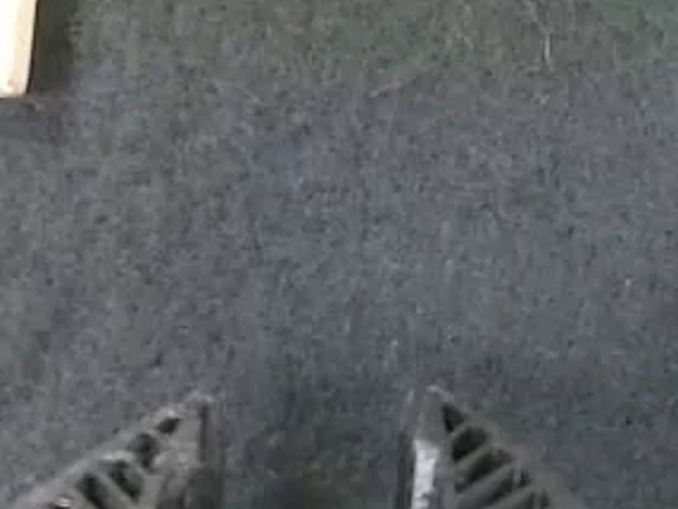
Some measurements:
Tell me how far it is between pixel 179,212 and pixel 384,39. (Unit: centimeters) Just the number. 3.8
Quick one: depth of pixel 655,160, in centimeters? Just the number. 15.4
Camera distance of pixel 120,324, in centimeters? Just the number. 14.7
